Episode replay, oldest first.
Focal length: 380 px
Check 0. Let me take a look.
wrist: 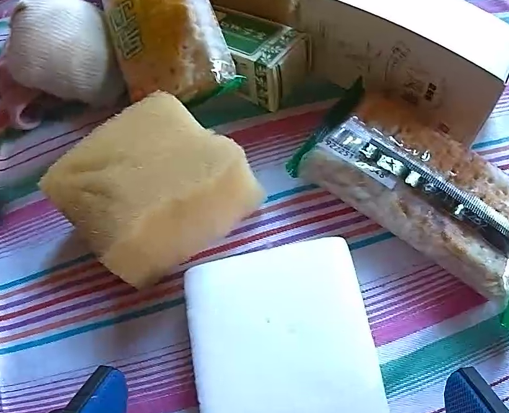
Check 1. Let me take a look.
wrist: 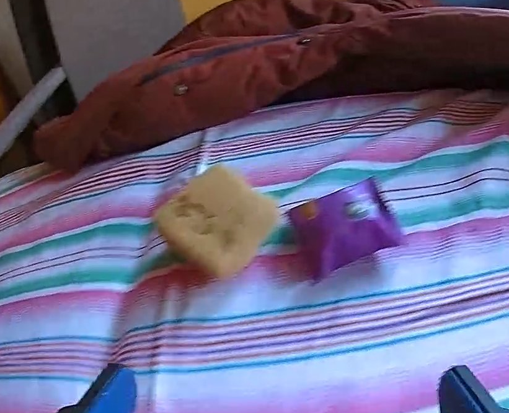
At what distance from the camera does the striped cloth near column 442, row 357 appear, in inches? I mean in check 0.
4.7 in
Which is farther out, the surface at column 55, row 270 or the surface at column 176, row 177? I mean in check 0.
The surface at column 55, row 270
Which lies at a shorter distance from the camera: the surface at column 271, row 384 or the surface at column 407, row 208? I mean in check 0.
The surface at column 271, row 384
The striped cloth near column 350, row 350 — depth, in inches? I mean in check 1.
7.2 in
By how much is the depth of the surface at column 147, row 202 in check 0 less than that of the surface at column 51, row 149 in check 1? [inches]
9.2 in
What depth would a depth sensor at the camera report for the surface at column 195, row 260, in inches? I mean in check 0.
5.8 in
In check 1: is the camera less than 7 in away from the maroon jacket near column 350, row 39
No
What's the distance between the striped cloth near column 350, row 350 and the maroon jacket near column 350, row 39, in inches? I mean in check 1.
10.3 in
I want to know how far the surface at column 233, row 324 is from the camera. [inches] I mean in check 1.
8.2 in
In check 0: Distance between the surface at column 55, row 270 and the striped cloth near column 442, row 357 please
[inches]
6.5 in
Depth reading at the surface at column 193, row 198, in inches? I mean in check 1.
9.4 in
